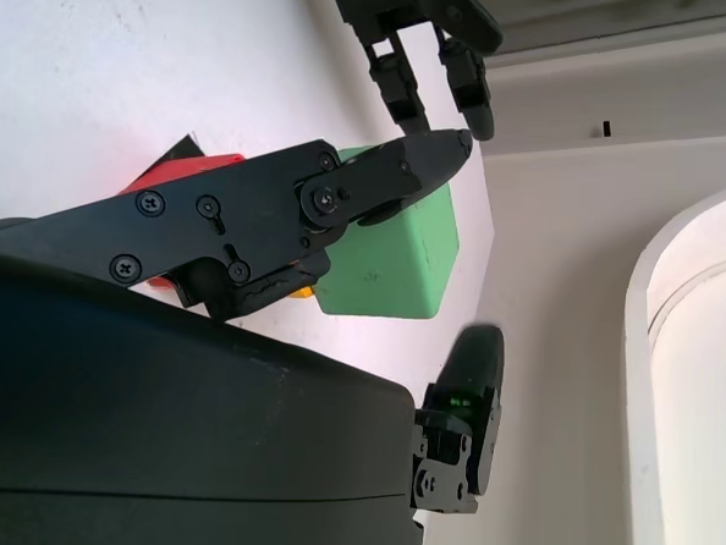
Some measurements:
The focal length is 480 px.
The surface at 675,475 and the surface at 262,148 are 69 cm apart.
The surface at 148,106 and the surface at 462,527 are 67 cm apart.
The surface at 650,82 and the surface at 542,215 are 90 cm apart.
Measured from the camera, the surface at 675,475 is 64 cm away.
